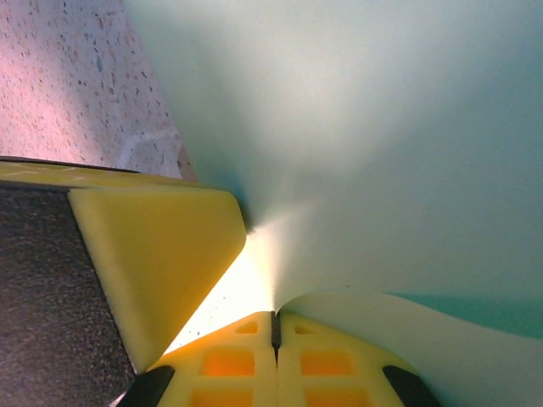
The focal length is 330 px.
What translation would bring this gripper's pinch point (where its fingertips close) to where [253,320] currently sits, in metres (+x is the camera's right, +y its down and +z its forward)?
(-0.006, -0.006, -0.010)

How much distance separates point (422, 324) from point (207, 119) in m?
0.068

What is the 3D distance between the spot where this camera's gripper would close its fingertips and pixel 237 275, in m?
0.020

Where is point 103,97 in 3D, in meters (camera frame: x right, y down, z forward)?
(-0.061, -0.040, 0.120)

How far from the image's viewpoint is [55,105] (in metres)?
0.157

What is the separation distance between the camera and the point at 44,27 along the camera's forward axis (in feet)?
0.439

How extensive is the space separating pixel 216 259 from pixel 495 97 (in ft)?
0.192

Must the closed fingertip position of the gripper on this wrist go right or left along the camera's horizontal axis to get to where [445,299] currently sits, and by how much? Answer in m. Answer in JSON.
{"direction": "right", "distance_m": 0.029}

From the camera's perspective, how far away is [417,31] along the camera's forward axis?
4.7 cm

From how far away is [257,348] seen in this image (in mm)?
70

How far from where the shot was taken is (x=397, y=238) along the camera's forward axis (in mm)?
61

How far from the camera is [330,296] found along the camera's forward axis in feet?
0.256

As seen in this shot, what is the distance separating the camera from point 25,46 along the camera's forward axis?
0.157m

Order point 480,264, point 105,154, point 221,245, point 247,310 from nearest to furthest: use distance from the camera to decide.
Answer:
point 480,264 < point 221,245 < point 247,310 < point 105,154

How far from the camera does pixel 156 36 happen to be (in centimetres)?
8.7

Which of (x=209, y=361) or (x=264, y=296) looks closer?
(x=209, y=361)

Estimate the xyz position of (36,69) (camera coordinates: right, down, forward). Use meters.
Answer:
(-0.114, -0.066, 0.158)

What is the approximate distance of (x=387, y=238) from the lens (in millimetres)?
62

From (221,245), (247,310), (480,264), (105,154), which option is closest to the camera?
(480,264)

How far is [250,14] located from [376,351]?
72mm

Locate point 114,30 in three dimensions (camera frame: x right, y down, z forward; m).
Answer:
(-0.048, -0.054, 0.100)

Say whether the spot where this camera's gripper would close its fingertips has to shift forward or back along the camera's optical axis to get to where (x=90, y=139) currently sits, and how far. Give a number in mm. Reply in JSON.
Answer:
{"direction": "forward", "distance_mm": 49}

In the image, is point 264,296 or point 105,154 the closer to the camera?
point 264,296

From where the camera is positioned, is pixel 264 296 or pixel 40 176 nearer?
pixel 40 176

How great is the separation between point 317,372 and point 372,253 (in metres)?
0.028

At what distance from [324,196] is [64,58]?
12.6cm

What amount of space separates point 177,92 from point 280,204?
4.2 centimetres
